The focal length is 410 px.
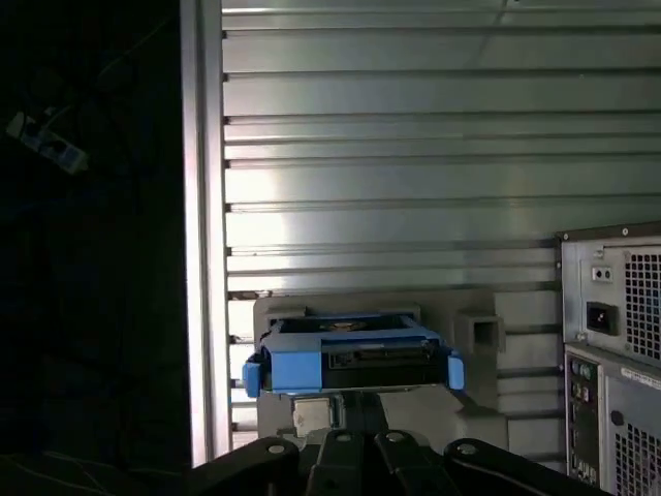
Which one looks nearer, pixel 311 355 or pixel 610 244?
pixel 311 355

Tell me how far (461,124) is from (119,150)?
110.6 cm

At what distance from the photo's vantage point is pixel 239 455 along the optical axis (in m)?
0.104

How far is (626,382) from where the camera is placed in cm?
29.3

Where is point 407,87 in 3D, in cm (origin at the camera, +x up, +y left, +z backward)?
(15.3, -7.1, -37.6)

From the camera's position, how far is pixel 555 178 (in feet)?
1.243

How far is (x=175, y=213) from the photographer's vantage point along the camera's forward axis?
1185mm

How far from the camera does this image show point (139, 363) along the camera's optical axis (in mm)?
1176

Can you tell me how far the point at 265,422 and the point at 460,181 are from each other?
279 mm

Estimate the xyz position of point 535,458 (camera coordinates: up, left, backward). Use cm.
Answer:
(-19.1, -19.1, -37.6)

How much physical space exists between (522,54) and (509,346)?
0.273 metres

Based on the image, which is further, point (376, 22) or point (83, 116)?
point (83, 116)

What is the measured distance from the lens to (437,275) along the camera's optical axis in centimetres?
37.5

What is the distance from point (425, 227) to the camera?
0.375m

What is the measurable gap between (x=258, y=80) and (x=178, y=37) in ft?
3.383

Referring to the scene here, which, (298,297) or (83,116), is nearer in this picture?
(298,297)

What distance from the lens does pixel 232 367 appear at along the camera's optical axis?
0.368m
